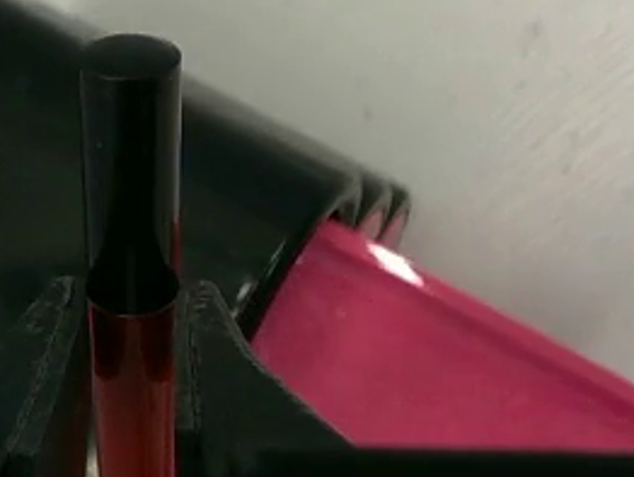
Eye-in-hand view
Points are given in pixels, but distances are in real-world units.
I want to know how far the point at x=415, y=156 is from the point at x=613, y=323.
4.0 in

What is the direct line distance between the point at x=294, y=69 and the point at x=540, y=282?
5.3 in

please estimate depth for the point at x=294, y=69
16.3 in

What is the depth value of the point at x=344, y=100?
16.2 in

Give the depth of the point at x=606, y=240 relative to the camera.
15.3 in

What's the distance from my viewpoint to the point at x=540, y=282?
15.5 in

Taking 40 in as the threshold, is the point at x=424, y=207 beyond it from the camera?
Nope

